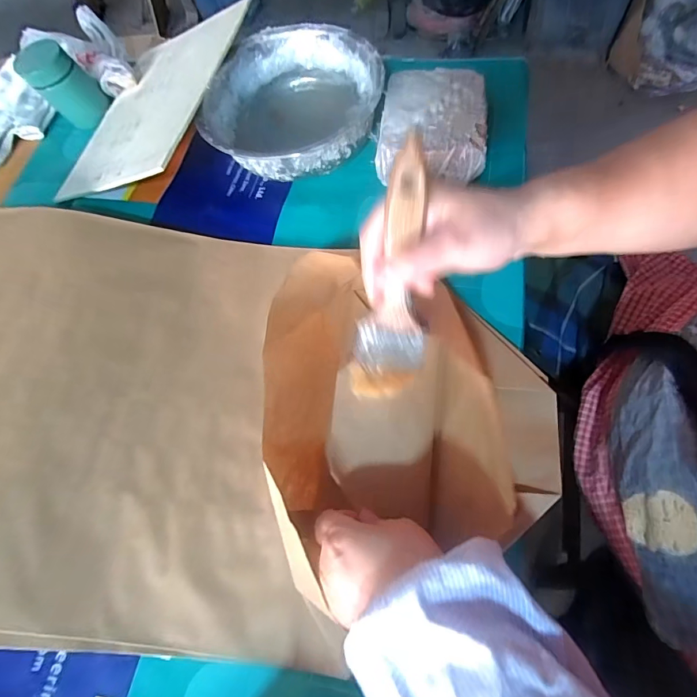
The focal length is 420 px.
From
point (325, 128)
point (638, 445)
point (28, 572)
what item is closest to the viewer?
point (638, 445)

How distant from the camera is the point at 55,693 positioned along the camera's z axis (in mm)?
375

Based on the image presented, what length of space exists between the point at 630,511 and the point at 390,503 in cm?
18.7

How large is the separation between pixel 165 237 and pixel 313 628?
407mm

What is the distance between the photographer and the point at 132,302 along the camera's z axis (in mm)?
447

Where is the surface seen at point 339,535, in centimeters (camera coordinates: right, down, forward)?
(-0.3, 11.6, 27.8)

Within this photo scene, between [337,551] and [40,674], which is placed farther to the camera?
[40,674]

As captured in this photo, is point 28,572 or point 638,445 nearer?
point 638,445

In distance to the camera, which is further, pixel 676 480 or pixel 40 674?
pixel 40 674

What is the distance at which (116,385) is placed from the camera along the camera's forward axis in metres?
0.409

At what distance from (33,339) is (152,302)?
0.102m

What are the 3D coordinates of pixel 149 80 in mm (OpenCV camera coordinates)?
(-272, -374, 583)

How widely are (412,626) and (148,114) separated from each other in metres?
0.605

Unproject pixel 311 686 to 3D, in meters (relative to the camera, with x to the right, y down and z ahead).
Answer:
(-0.024, 0.244, 0.334)

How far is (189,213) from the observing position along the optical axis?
0.518 metres

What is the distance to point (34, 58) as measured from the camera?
1.793 ft

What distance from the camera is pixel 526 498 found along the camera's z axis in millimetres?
324

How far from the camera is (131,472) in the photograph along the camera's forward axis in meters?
0.382

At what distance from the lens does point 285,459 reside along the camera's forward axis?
339 mm

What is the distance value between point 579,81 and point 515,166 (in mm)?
1180

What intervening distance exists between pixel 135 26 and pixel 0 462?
253.4 centimetres

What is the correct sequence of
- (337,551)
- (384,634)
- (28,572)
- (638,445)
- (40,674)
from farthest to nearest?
(40,674) > (28,572) > (638,445) > (337,551) > (384,634)

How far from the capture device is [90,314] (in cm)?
43.6
